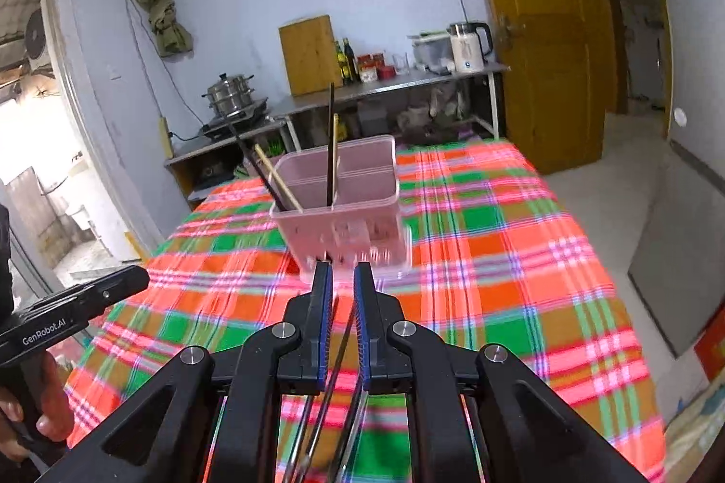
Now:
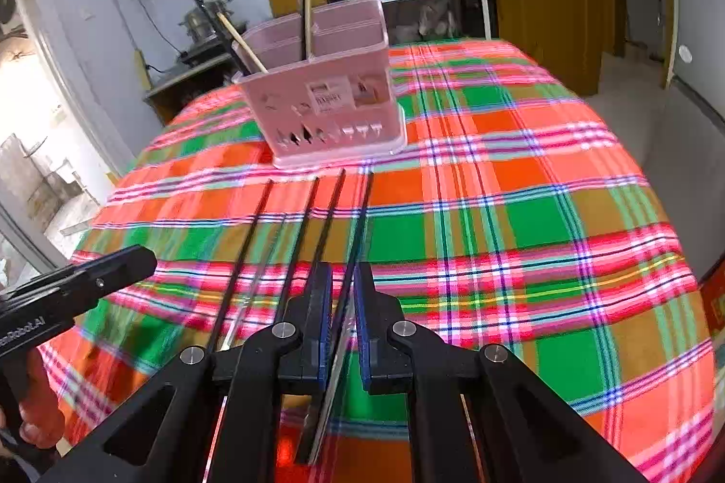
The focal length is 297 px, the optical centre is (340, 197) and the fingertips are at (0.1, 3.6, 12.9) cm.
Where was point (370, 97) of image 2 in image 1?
[382, 235]
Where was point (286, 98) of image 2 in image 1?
[314, 231]
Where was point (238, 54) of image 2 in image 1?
[272, 186]
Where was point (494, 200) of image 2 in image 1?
[475, 321]
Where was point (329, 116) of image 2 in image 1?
[348, 246]
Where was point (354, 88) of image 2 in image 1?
[369, 228]
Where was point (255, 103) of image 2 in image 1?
[287, 232]
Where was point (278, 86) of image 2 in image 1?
[308, 222]
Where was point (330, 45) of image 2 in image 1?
[352, 188]
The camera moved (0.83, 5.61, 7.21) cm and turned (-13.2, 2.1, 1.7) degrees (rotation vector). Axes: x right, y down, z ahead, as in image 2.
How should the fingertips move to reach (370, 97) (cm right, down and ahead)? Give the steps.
Same point in image 1: (382, 235)
Lens distortion: too large to triangulate
Depth ≈ 25.3 cm
Right of the camera ≈ 2.7 cm
Down from the camera ≈ -8.9 cm
From the fingertips = (right, down, depth) - fingertips = (2.7, -8.9, 25.3) - (0.1, 3.6, 12.9) = (2.6, -12.5, 12.4) cm
Between the fingers? no
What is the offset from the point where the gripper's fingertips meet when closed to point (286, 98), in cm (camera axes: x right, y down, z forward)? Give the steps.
Same point in image 1: (314, 231)
Lens distortion: too large to triangulate
Depth ≈ 26.2 cm
Right of the camera ≈ -5.0 cm
Down from the camera ≈ -9.1 cm
From the fingertips = (right, down, depth) - fingertips = (-5.0, -9.1, 26.2) - (0.1, 3.6, 12.9) = (-5.1, -12.7, 13.3) cm
Between the fingers? no
